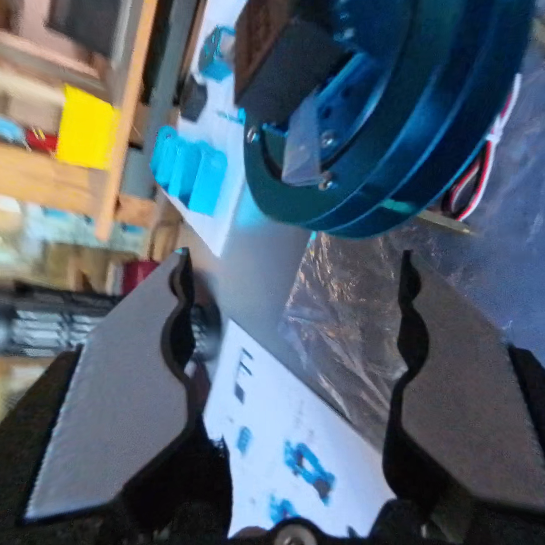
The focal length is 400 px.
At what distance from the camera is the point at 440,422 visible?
0.228 feet

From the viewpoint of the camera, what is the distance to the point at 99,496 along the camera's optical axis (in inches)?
2.43

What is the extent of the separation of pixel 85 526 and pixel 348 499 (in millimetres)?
179

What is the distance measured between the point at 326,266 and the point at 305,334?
4.7 centimetres

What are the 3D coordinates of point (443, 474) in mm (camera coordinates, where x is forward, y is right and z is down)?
(61, 28, 33)

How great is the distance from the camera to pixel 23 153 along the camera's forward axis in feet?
7.539

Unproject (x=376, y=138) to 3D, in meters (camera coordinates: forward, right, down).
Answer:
(0.114, 0.031, -0.037)

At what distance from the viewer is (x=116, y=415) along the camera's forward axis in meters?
0.075

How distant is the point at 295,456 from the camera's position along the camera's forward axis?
24.7cm

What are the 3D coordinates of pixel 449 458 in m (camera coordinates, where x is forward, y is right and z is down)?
(0.063, 0.030, 0.031)

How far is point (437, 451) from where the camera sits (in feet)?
0.212

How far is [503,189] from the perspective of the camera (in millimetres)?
154

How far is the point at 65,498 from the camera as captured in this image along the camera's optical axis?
6.2 centimetres

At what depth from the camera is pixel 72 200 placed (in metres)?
2.485
